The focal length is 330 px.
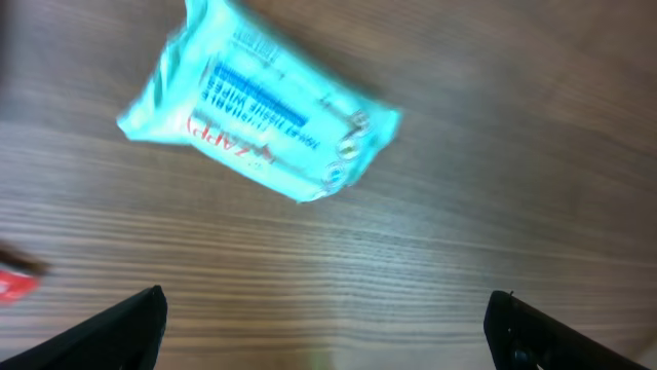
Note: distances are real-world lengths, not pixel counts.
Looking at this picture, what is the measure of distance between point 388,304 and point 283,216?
0.15 meters

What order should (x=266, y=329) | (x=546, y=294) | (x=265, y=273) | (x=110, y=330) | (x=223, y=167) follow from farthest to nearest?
1. (x=546, y=294)
2. (x=266, y=329)
3. (x=265, y=273)
4. (x=223, y=167)
5. (x=110, y=330)

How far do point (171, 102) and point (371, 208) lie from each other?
0.15m

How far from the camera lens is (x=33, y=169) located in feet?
0.57

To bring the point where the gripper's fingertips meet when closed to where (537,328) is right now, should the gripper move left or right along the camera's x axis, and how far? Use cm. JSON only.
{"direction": "right", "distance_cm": 4.7}

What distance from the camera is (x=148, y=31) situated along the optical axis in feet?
0.52

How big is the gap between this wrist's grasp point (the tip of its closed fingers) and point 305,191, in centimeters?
8.7

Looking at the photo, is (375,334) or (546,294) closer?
(375,334)

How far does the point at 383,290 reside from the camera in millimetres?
296

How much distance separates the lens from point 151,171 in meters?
0.19

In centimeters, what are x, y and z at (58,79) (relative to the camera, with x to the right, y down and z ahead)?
(-12.8, -5.0, 15.7)

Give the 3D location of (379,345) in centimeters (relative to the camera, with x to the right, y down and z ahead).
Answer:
(5.5, 16.6, 33.9)

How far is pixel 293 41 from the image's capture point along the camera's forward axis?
175 millimetres

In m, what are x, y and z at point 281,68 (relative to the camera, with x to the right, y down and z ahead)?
(-0.020, -0.052, 0.151)

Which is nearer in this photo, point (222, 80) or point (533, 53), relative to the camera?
point (222, 80)

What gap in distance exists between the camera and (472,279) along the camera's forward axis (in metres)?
0.32

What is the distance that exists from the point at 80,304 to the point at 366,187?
21.1cm

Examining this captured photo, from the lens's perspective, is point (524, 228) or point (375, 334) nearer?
point (524, 228)

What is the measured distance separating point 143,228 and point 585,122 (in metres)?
0.33

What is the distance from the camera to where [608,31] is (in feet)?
0.72

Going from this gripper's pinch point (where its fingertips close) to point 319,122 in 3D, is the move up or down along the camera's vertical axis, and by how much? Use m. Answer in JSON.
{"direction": "up", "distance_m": 0.065}

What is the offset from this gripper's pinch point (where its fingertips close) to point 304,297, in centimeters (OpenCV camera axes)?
(-1.7, 5.9, 18.1)

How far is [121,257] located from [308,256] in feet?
0.41

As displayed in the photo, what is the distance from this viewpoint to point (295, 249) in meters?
0.25

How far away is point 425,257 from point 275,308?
0.13 meters

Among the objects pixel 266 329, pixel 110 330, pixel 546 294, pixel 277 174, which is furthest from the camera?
pixel 546 294

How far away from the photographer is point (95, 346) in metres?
0.07
